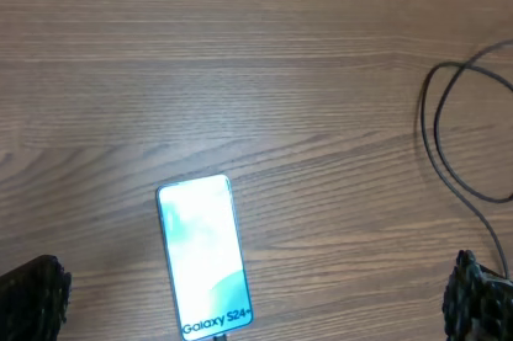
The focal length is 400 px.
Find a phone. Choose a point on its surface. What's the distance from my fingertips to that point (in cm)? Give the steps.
Where the fingertips would meet: pixel (258, 279), depth ≈ 9.5 cm
Phone: pixel (194, 202), depth ≈ 41.5 cm
Ahead = object depth - fingertip depth = 41.5 - 9.5 = 32.0 cm
Right of the fingertips ≈ -7.0 cm
Down from the fingertips ≈ 3.4 cm
Distance = sqrt(ahead^2 + right^2 + down^2) = sqrt(32.0^2 + (-7.0)^2 + 3.4^2) = 32.9 cm
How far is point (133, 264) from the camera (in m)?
0.40
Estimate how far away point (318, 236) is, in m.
0.46
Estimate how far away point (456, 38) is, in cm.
56.4
